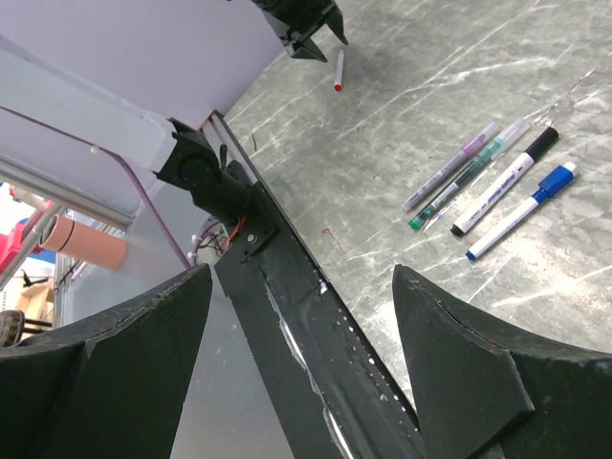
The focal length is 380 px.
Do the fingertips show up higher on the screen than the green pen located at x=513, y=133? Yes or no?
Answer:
No.
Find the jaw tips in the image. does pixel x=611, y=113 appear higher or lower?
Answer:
Higher.
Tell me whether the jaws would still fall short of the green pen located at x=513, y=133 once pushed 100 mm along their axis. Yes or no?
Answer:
Yes.
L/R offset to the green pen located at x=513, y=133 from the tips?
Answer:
Right by 188 mm.
